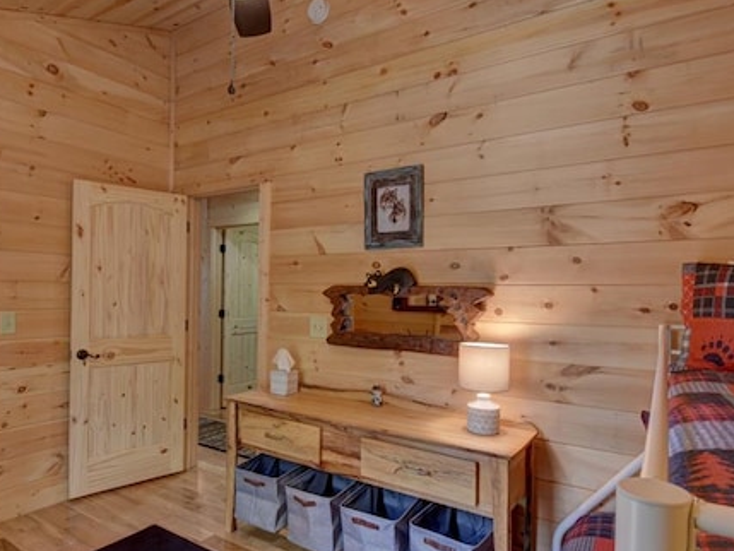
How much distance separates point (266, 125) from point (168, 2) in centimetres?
101

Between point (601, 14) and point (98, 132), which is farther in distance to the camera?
point (98, 132)

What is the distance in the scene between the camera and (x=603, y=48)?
2.33m

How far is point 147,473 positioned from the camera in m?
3.47

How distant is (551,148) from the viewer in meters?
2.43

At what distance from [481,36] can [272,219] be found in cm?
156

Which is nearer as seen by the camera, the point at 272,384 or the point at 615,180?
the point at 615,180

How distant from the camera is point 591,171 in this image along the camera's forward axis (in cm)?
234

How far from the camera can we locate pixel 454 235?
105 inches

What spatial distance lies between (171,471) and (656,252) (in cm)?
327

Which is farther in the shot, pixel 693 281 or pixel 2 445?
pixel 2 445

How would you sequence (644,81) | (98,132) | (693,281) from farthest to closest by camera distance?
(98,132) > (644,81) > (693,281)

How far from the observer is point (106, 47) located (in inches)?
136

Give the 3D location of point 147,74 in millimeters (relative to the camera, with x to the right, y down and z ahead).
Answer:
(-1574, -1435, 3703)

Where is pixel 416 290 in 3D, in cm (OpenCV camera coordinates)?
(25, 8, 275)

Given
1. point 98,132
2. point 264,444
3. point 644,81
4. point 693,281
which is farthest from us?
point 98,132

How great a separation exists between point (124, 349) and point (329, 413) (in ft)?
5.37

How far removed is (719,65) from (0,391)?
12.6 ft

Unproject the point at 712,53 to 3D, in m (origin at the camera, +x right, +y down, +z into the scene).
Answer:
(1.31, -0.84, 2.14)

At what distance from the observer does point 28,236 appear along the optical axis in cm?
304

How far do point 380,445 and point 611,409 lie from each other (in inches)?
38.9

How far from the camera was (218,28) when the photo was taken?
11.7ft

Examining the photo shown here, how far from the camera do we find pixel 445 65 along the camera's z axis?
2714mm
